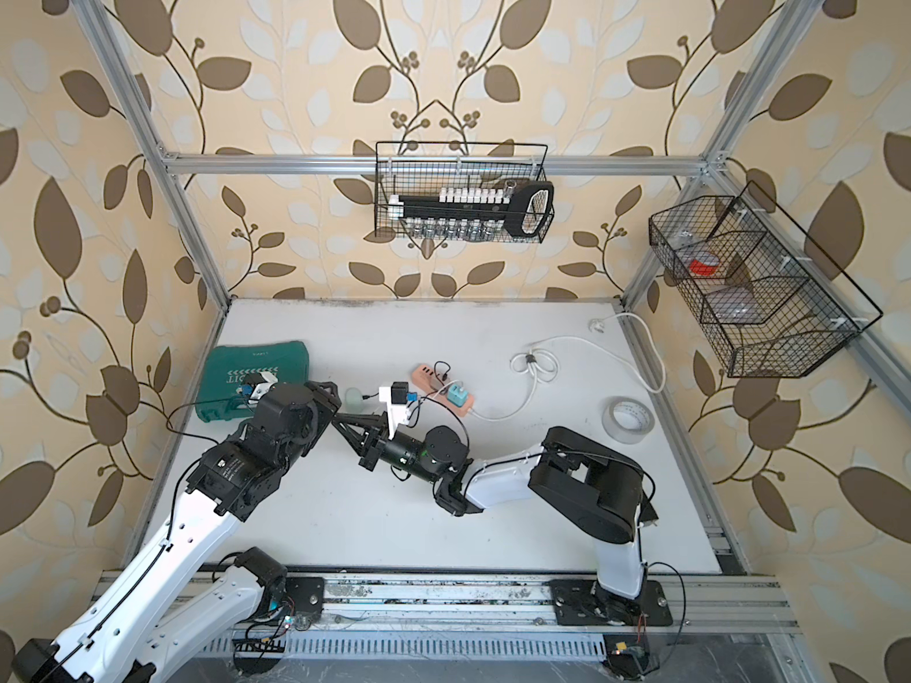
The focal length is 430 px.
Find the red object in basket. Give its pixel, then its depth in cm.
(703, 264), 81.3 cm
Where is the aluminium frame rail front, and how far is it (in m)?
(367, 614), 0.741 m
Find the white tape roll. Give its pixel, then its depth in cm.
(628, 420), 97.4 cm
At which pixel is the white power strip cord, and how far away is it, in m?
(535, 365), 1.034 m
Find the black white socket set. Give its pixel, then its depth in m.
(521, 208), 0.848 m
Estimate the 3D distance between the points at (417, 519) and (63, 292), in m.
0.742
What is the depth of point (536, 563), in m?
0.799
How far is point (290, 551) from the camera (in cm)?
84.1
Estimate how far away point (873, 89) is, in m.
0.623
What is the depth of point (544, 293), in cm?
124.4
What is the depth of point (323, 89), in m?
0.838
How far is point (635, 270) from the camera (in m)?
1.174
